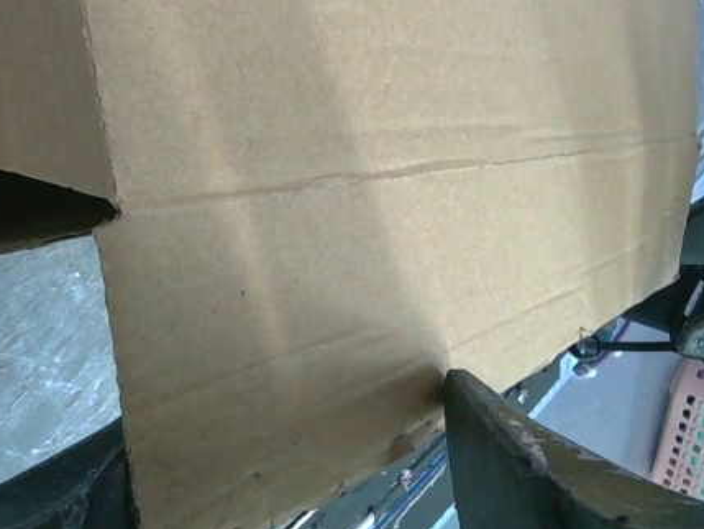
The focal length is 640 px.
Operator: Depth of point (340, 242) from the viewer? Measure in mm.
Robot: About 113 millimetres.
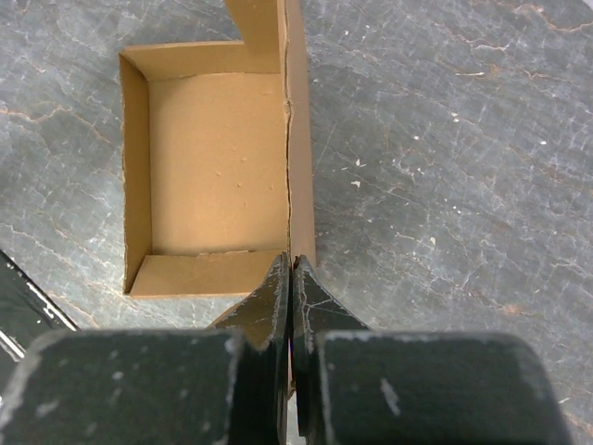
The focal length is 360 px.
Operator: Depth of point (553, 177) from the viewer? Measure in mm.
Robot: About 423 millimetres.
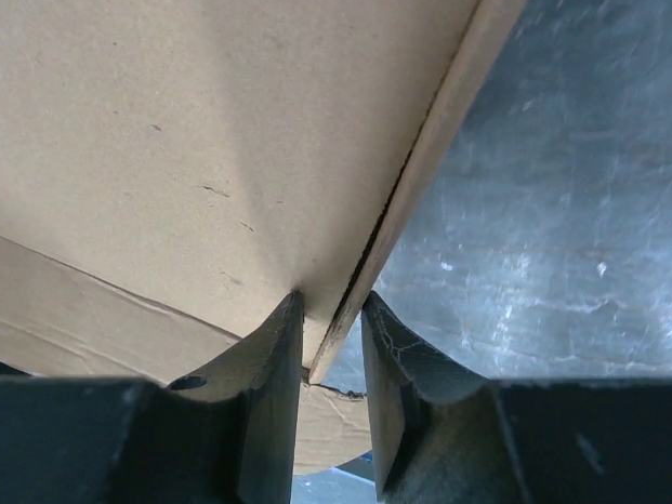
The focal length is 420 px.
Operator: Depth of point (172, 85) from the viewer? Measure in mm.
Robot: About 104 millimetres.
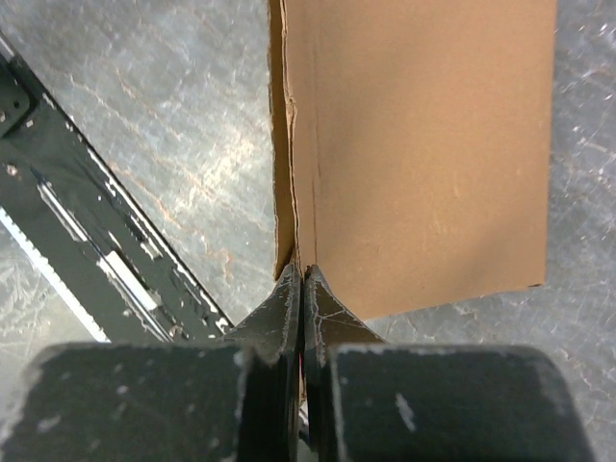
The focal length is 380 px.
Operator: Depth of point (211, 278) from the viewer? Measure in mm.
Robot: About 362 millimetres.
